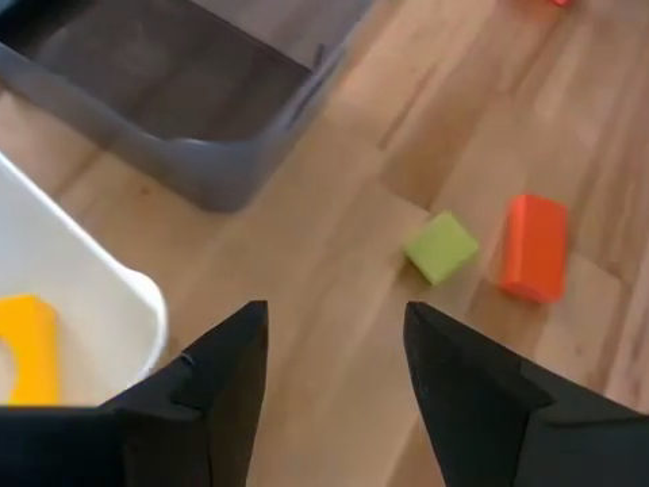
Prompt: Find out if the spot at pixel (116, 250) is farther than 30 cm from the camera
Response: No

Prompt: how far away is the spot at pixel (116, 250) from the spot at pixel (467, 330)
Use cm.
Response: 19.6 cm

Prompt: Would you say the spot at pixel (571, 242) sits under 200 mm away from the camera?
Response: No

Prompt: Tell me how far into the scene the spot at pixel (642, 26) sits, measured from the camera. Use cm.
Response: 37.6 cm

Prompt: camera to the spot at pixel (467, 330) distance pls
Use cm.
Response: 9.1 cm

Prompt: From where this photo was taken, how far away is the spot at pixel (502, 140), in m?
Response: 0.304 m

